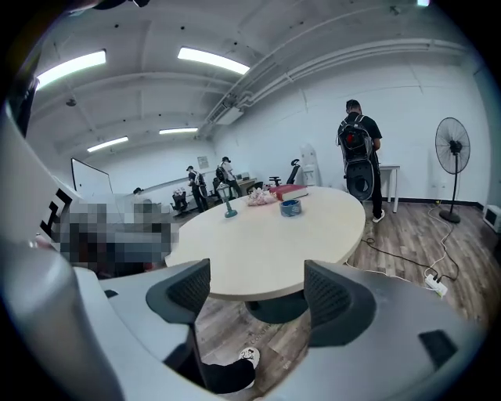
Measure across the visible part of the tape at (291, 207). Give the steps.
True size ~ 8.7 cm
Edge pixels: (280, 209), (301, 206)
Size in the image = sqrt((301 - 280)**2 + (209 - 206)**2) = 21 px
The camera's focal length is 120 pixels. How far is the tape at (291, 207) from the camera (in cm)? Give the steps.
Depth = focal length * true size / size in the image = 120 * 8.7 / 21 = 49.7 cm
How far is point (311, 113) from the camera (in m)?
2.173
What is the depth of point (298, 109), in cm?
233.1
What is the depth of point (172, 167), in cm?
414.7
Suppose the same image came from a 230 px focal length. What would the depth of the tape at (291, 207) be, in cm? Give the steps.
Depth = focal length * true size / size in the image = 230 * 8.7 / 21 = 95.3 cm
